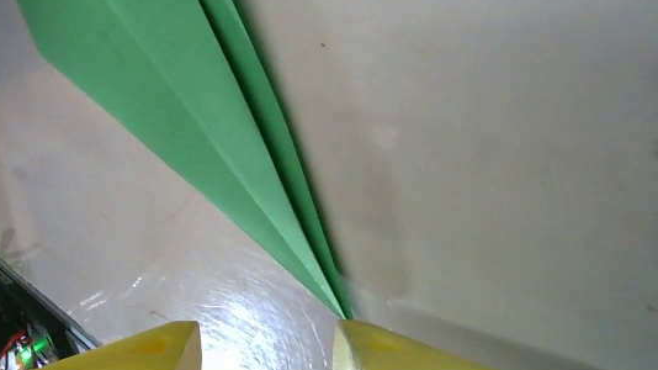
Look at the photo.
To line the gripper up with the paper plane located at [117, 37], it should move four centimetres to the left and five centimetres up.
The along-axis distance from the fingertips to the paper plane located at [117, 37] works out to six centimetres.
